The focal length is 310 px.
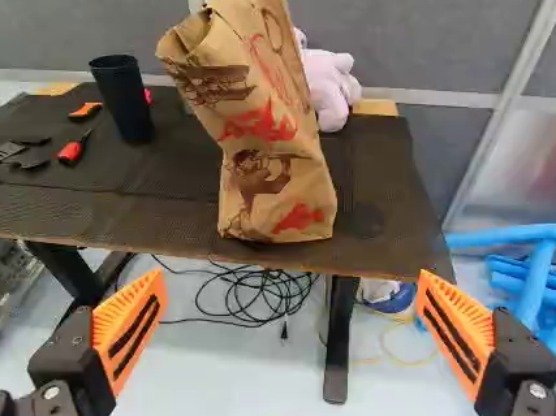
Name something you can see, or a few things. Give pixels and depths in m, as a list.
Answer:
- creased paper bag (264,137): 0.365 m
- table (143,202): 0.590 m

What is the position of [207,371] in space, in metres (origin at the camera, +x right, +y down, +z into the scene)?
(-0.217, 0.511, 0.973)

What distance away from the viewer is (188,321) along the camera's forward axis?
1.100m

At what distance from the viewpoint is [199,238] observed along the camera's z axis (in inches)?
20.40

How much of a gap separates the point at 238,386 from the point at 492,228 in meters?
1.077

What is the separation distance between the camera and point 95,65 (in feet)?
2.130

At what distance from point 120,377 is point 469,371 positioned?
0.145m

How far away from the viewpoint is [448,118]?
37.02 inches

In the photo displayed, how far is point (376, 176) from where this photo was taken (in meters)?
0.623

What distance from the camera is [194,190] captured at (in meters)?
0.608

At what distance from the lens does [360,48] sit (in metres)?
0.864

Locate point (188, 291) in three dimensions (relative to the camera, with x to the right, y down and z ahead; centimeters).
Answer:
(-33.7, 32.0, 119.2)

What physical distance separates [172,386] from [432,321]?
1.002 metres

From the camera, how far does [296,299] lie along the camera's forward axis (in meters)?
1.139

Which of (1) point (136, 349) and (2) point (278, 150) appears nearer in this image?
(1) point (136, 349)

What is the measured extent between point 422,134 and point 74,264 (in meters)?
1.198

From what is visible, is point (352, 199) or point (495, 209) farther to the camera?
point (495, 209)

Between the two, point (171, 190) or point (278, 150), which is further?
point (171, 190)
